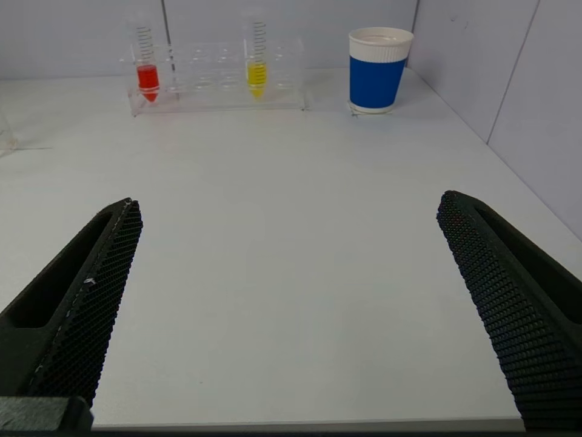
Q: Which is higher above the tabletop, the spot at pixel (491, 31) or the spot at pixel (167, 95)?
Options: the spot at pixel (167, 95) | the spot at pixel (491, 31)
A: the spot at pixel (491, 31)
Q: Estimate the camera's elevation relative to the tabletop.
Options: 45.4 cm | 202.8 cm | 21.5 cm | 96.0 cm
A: 21.5 cm
